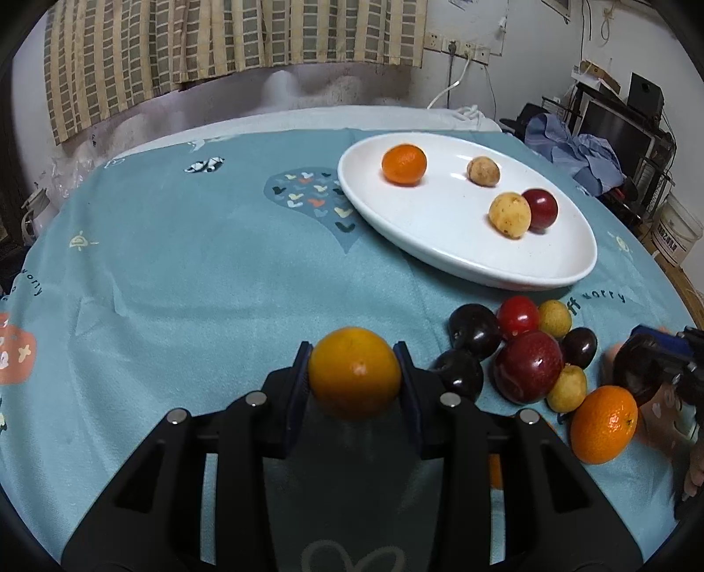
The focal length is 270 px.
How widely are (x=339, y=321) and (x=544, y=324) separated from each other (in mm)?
129

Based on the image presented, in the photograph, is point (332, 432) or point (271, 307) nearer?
point (332, 432)

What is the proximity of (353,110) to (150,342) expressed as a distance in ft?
1.691

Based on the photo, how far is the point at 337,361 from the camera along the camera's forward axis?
0.095m

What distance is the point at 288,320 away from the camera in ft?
0.484

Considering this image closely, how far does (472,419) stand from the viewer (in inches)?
2.53

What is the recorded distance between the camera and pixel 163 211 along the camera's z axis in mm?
218

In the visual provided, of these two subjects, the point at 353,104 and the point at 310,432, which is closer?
the point at 310,432

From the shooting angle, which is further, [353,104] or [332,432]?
[353,104]

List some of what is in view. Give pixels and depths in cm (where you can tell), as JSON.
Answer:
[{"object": "white oval plate", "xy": [395, 223]}, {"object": "blue patterned cloth", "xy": [198, 273], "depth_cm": 16.8}, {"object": "red plum", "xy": [540, 209], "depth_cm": 19.1}]

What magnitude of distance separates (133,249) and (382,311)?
0.217m

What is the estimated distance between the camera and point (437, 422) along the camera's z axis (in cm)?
7.0

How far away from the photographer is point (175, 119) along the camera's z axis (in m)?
0.702

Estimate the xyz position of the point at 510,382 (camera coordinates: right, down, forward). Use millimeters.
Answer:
(76, 49, 106)

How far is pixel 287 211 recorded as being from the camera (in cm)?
21.2

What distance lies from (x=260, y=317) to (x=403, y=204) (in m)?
0.152

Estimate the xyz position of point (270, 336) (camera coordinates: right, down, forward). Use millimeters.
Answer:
(-44, 31, 140)

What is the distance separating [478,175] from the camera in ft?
0.847
